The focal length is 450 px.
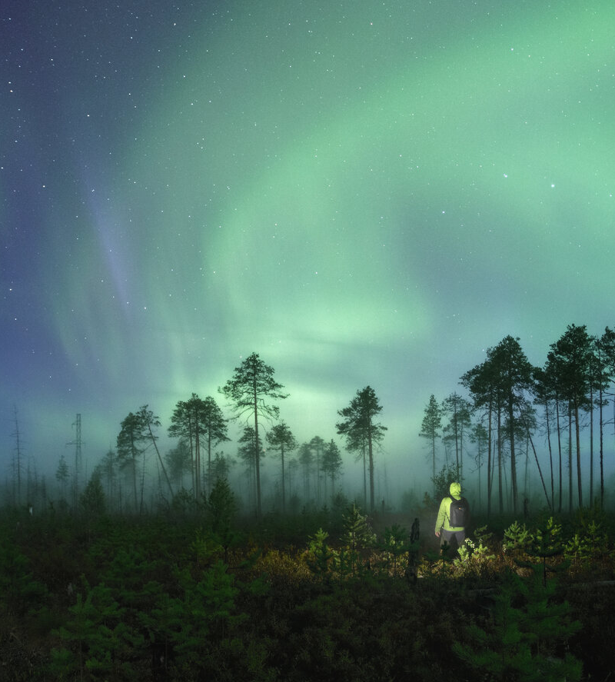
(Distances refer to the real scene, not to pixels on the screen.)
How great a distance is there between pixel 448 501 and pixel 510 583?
7.92m

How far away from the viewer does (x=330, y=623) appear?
27.8 ft

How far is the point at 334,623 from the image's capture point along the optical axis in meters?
8.42

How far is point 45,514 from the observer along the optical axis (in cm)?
2702

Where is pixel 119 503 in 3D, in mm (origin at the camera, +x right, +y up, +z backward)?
(-24556, -21646, -61124)

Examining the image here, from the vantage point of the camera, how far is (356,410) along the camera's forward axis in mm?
38943

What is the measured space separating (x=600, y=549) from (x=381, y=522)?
16974 millimetres

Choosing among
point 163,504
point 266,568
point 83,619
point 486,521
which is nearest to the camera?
point 83,619

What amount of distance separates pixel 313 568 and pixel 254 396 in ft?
78.7

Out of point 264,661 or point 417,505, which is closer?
point 264,661

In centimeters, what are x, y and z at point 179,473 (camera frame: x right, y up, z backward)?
(-1866, -1982, -6796)

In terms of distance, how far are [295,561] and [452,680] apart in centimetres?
819

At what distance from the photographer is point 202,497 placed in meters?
22.8

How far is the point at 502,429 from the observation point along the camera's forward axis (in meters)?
32.6

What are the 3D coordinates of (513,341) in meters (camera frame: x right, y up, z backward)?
(13.34, -0.16, -28.21)

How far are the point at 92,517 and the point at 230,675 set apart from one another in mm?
21905

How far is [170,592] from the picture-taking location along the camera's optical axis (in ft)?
38.9

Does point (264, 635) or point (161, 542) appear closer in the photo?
point (264, 635)

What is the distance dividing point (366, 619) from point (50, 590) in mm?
10317

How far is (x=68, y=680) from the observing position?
23.8 ft

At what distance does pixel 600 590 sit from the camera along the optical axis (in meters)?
8.88

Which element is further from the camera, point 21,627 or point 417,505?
point 417,505

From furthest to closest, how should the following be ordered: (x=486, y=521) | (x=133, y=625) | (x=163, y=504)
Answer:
(x=163, y=504) → (x=486, y=521) → (x=133, y=625)
